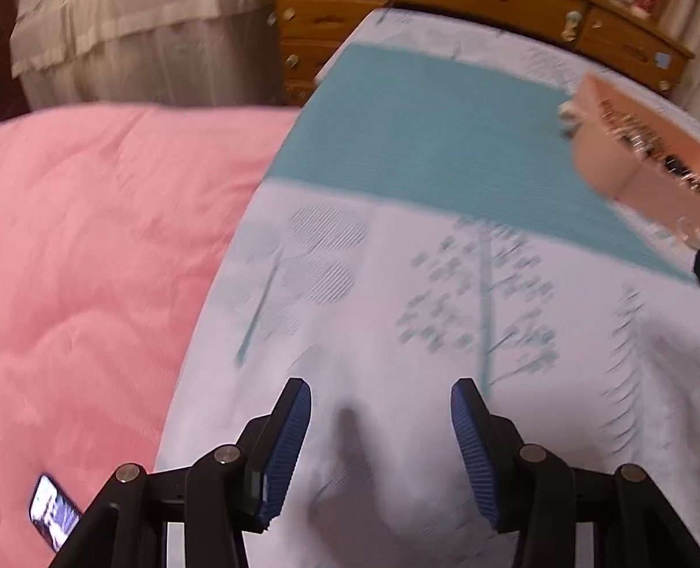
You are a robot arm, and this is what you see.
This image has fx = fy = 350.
> Distance of the point at (141, 443) from the lens in millimeters?
259 mm
> Camera-to-point at (385, 305) range in millimeters?
176 mm
> What's the depth to the point at (564, 124) in millimeters?
259 mm
> How far does the point at (167, 289) lie from the point of view of this shot in millimeters?
330 mm
> Which would the camera see as farther away: the point at (492, 220) or the point at (204, 363)?
the point at (492, 220)
